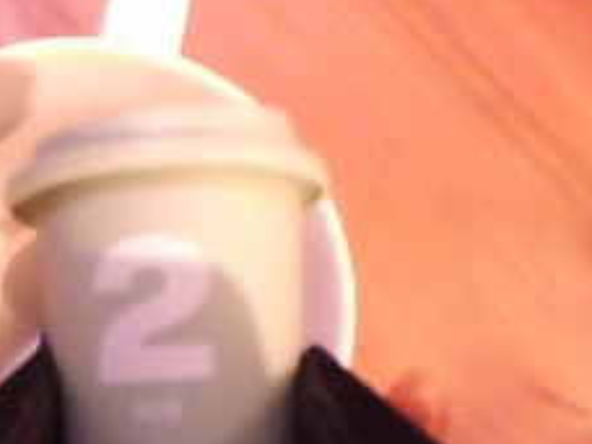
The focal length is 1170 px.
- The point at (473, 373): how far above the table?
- ~0 millimetres
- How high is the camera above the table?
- ~251 millimetres
